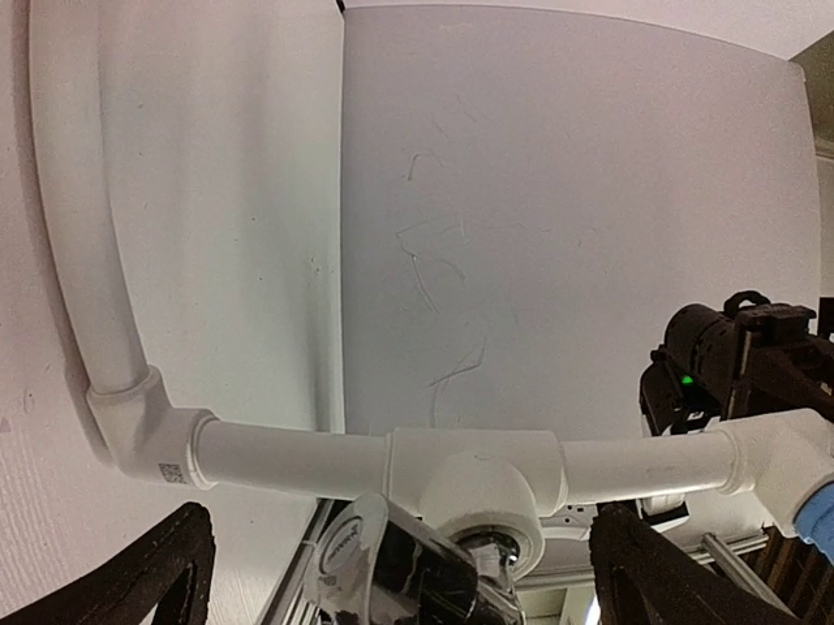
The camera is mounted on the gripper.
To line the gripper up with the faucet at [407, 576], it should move 0.0 centimeters right and 0.9 centimeters down.
